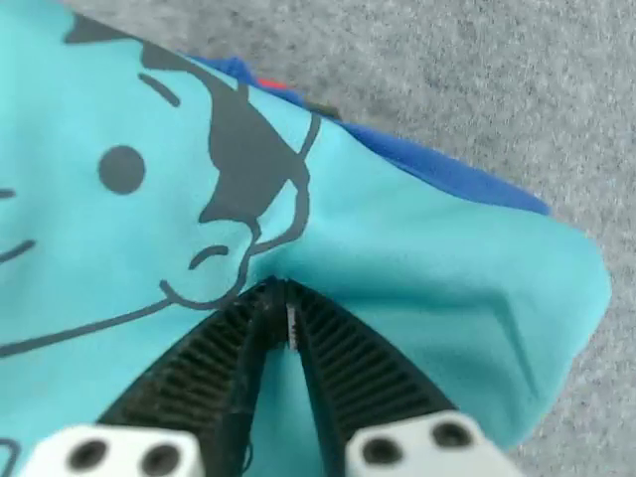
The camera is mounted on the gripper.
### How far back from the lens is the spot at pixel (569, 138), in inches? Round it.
around 10 inches

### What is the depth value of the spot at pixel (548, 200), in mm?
around 245 millimetres

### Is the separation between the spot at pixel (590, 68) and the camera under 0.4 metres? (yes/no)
yes

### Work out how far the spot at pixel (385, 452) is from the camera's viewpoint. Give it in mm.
around 76 millimetres

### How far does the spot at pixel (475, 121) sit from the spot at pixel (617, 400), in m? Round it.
around 0.20 metres

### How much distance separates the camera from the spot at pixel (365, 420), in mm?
around 85 millimetres

